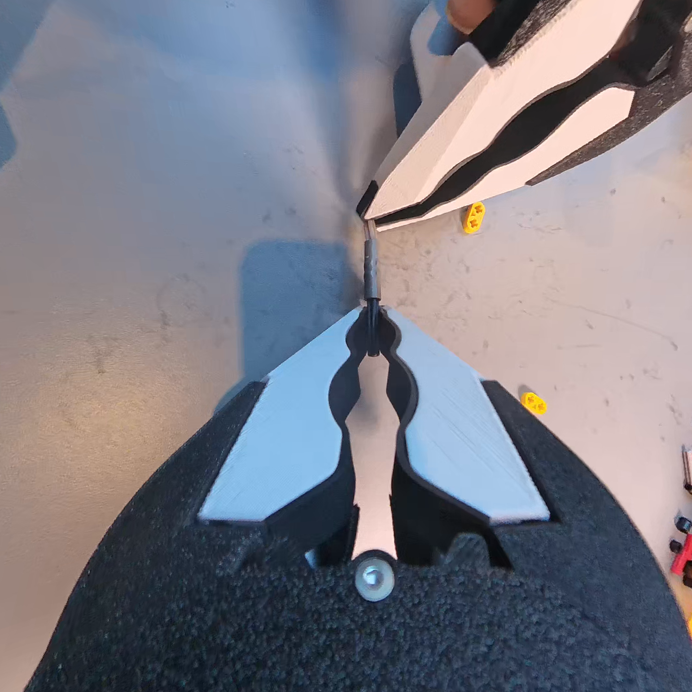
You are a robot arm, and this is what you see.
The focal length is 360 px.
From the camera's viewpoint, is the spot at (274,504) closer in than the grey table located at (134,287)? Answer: yes
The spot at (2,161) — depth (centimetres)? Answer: 12.1 centimetres
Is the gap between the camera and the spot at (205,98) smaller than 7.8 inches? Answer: yes
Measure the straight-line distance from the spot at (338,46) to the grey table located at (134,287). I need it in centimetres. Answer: 13.0 centimetres
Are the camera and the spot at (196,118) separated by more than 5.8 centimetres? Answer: yes
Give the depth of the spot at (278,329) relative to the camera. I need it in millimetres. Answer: 145 millimetres
